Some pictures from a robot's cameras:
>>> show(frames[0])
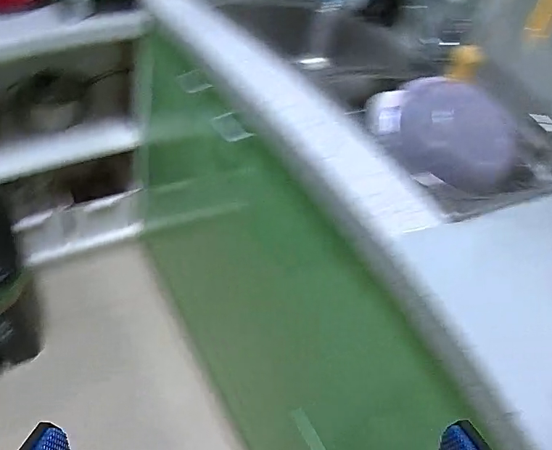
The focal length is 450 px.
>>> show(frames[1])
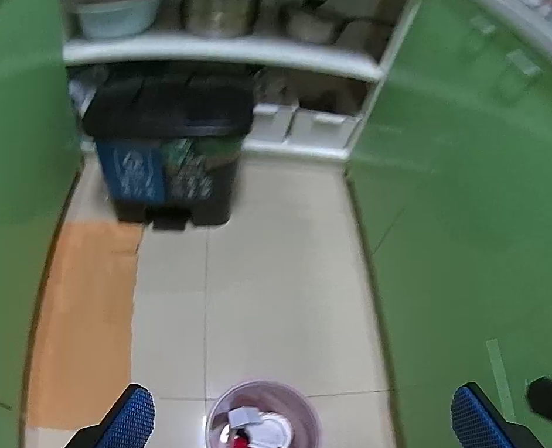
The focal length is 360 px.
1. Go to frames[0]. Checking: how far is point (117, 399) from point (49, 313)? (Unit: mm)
Best guess: 352 millimeters.
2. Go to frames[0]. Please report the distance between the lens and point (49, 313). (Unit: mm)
The depth is 1175 millimeters.
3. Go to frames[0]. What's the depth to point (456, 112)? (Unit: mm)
Point (456, 112) sits about 552 millimeters away.
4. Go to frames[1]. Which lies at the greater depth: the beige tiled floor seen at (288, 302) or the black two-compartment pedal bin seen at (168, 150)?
That's the beige tiled floor.
